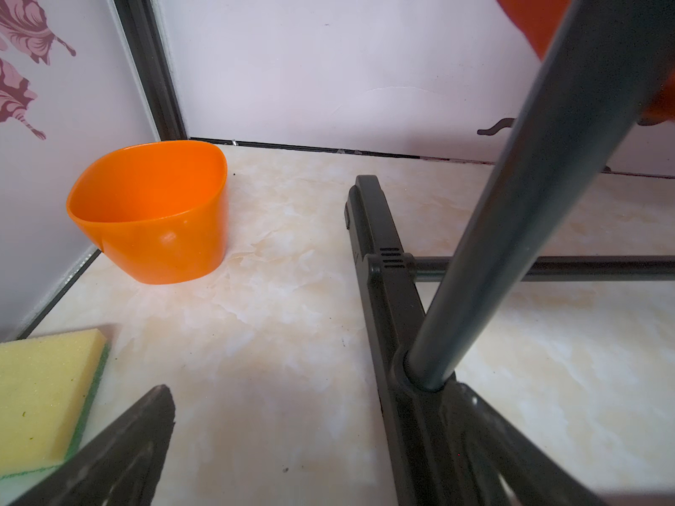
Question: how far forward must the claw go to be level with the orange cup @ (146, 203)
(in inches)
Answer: 7.9 inches

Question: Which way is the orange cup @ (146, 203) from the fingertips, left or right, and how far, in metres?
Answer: 0.155 metres to the left

